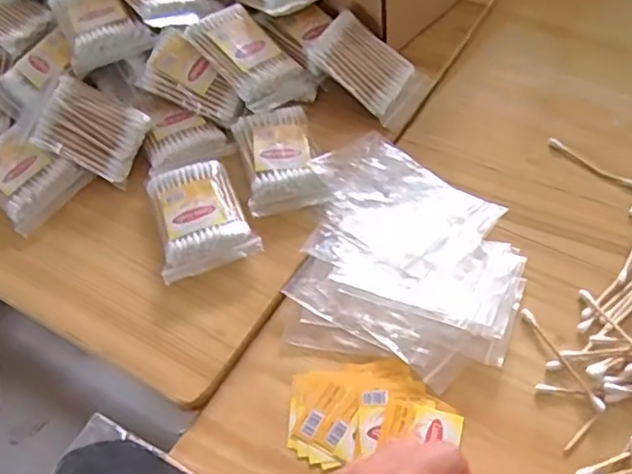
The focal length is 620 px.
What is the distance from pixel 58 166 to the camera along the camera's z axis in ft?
1.517

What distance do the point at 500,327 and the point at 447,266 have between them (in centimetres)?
5.0

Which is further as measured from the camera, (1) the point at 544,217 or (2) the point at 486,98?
(2) the point at 486,98

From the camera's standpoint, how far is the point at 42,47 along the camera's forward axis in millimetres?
509

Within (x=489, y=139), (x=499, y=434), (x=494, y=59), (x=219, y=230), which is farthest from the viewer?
(x=494, y=59)

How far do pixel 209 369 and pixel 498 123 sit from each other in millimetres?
278

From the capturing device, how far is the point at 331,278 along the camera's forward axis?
1.308 ft

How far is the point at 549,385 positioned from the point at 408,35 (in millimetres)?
317

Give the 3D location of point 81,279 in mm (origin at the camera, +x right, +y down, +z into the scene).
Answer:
(-152, 28, 411)

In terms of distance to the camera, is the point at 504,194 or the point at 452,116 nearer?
the point at 504,194

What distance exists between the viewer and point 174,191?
1.434 ft

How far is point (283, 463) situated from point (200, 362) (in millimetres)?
79

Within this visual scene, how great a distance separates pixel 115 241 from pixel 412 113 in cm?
23.9

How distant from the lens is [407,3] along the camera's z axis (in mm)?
504

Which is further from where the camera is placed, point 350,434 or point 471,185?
point 471,185

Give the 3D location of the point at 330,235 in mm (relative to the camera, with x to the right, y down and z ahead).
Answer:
(10, -1, 416)

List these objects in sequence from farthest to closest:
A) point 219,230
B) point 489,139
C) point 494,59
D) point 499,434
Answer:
1. point 494,59
2. point 489,139
3. point 219,230
4. point 499,434

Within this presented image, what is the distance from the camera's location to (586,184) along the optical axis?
1.410ft

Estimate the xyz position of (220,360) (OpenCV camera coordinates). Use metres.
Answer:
(-0.057, 0.075, 0.379)

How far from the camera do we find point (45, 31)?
1.712 ft

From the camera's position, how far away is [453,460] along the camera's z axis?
11.56 inches

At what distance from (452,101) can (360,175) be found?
11.1 cm

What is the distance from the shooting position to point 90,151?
1.519 feet
